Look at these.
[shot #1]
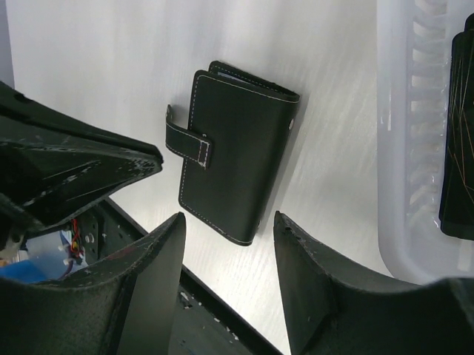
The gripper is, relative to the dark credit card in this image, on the left.
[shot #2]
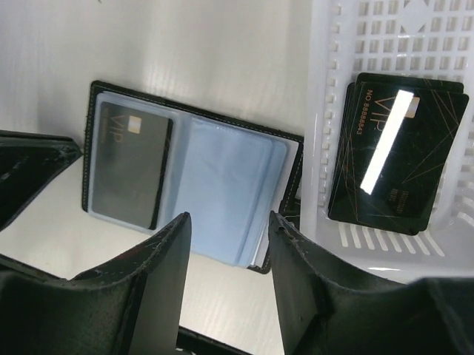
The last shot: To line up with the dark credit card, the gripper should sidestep left.
